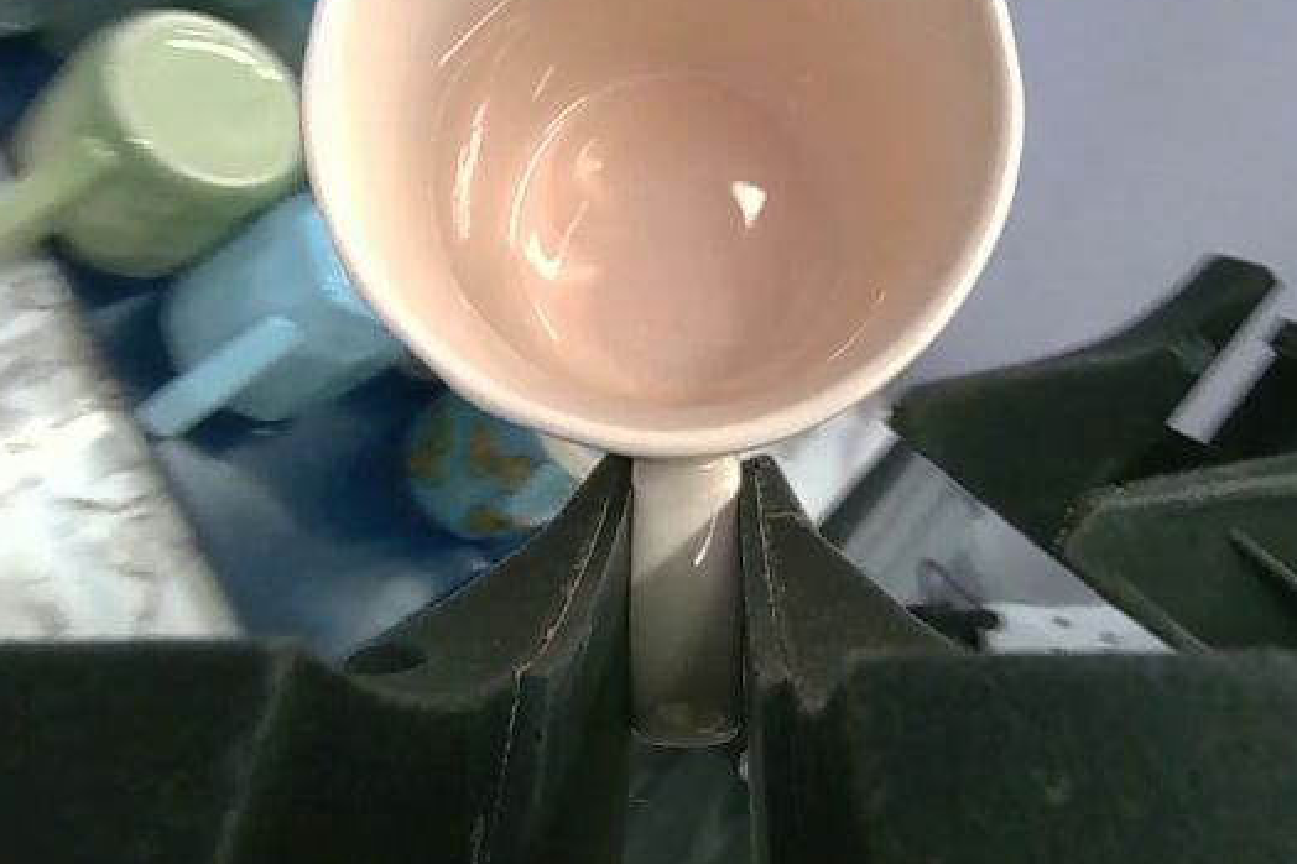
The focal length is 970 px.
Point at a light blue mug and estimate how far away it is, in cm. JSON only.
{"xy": [268, 328], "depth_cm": 37.1}
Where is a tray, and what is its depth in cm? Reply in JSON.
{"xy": [318, 543], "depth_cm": 44.2}
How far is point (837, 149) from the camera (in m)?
0.157
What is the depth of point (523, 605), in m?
0.087
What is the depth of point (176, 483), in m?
0.403
